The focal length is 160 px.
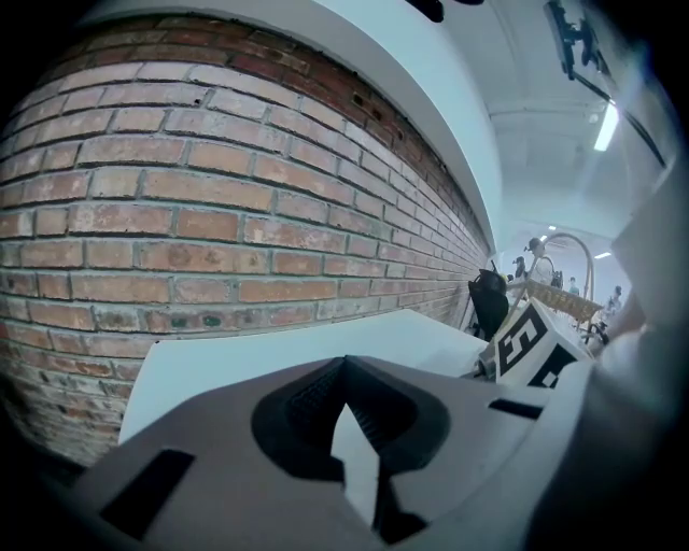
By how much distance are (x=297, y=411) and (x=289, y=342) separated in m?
0.287

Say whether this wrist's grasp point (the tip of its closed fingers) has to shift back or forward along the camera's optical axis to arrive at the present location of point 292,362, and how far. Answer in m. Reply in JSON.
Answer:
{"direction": "forward", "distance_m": 0.153}

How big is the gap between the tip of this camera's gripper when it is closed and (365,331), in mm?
332

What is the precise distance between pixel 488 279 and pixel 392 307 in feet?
3.160

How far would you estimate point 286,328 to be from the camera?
0.357 metres

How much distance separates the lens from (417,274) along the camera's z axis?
2.225 ft

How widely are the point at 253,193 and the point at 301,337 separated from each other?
0.309 m

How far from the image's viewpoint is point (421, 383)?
0.063m

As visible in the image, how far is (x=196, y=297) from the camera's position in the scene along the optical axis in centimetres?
23.1

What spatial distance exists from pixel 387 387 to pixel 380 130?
0.587 metres

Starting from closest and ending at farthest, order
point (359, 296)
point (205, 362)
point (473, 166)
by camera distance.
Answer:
1. point (205, 362)
2. point (359, 296)
3. point (473, 166)

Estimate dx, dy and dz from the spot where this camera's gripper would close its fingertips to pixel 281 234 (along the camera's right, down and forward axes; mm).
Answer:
(-129, -139, 194)

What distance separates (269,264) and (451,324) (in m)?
1.724

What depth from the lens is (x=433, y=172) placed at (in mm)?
597

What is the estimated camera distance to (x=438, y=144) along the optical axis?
475 mm

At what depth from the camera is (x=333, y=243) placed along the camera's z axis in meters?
0.383

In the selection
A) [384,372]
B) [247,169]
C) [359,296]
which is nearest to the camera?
[384,372]

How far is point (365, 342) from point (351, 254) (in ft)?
0.741

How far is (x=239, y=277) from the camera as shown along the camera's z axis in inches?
10.76

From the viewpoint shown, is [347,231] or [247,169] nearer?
[247,169]

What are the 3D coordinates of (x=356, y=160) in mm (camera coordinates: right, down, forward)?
(35, -298, 363)

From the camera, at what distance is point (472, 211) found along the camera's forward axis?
1080 mm

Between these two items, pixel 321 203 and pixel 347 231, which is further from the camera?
pixel 347 231

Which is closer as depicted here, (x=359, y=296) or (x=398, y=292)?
(x=359, y=296)

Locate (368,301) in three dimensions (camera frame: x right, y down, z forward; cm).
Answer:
(8.2, 7.9, 51.4)

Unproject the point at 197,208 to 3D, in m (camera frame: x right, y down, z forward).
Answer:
(-0.240, -0.114, 0.203)

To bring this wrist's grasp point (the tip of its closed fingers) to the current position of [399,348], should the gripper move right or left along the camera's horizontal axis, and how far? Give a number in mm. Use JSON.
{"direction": "right", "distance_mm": 130}
